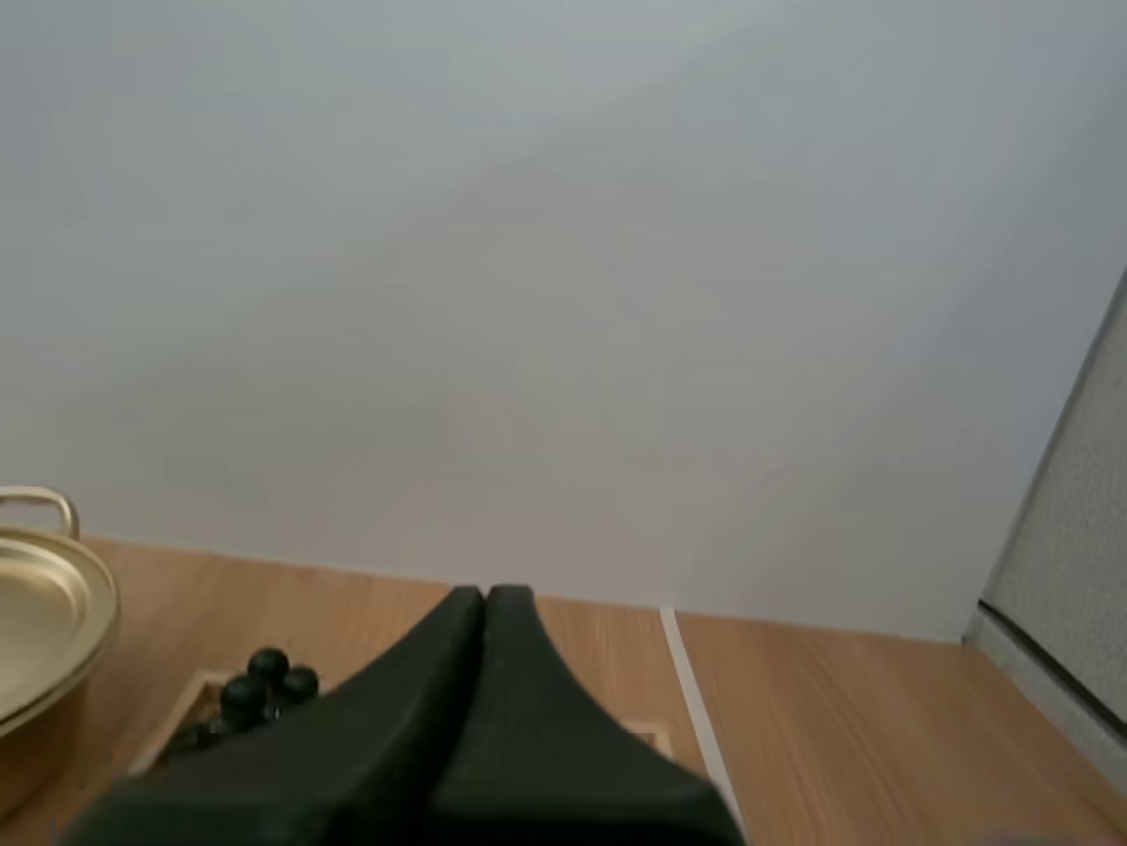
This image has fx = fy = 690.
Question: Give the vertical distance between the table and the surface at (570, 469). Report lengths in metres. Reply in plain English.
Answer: Relative to the table, the height of the surface at (570, 469) is 0.107 metres.

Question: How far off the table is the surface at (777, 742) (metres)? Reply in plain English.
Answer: Measured up from the table, the surface at (777, 742) is at 0.000 metres.

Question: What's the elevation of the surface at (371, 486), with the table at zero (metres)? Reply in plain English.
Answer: The surface at (371, 486) is 0.072 metres above the table.

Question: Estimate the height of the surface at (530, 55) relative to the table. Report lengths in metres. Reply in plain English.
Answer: The surface at (530, 55) is 0.368 metres above the table.

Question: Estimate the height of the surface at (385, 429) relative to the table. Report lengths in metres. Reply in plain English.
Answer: Measured up from the table, the surface at (385, 429) is at 0.118 metres.

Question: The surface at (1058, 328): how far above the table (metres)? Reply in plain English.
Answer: Measured up from the table, the surface at (1058, 328) is at 0.268 metres.

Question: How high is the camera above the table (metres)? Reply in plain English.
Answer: The lens's height over the table is 0.302 metres.

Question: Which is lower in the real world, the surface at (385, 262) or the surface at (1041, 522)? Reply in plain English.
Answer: The one that's lower is the surface at (1041, 522).

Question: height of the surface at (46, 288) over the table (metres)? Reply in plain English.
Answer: The surface at (46, 288) is 0.181 metres above the table.

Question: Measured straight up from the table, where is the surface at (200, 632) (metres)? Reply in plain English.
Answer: Measured up from the table, the surface at (200, 632) is at 0.000 metres.

